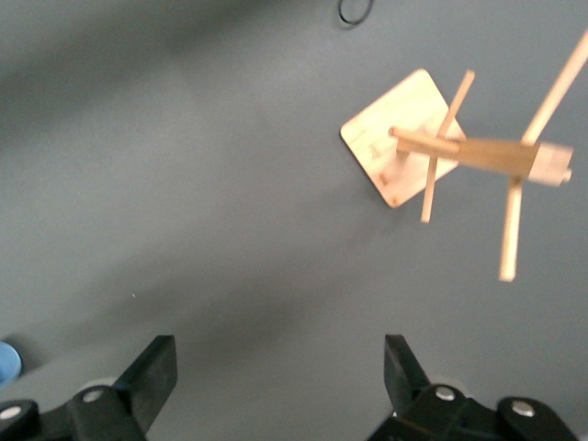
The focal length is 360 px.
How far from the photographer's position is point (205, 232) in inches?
23.86

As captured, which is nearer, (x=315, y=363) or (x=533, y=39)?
(x=533, y=39)

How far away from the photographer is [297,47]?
1.760 ft

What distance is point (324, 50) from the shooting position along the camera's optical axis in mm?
539

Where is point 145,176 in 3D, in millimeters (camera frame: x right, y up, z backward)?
(-247, 74, -580)

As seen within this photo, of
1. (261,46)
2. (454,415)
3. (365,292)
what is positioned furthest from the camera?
(365,292)

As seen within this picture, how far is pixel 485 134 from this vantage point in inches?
22.72

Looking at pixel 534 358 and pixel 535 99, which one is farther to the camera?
pixel 534 358

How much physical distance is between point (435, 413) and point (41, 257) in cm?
70.2

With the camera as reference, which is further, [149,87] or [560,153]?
[149,87]

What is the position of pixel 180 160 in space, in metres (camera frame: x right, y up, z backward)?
(-0.188, 0.100, -0.575)

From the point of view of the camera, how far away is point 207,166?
1.897 feet

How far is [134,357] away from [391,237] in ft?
1.720

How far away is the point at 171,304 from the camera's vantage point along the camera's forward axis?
0.638 m

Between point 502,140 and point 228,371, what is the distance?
0.636m

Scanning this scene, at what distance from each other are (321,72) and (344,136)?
104 millimetres

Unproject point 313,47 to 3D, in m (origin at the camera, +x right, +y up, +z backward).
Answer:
(0.026, 0.265, -0.537)

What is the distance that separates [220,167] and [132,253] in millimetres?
216

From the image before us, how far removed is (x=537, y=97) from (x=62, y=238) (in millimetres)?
818

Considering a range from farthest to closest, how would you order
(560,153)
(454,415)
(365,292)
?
(365,292) → (560,153) → (454,415)

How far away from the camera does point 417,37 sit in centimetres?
53.7

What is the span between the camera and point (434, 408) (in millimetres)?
98

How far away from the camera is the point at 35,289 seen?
624 mm
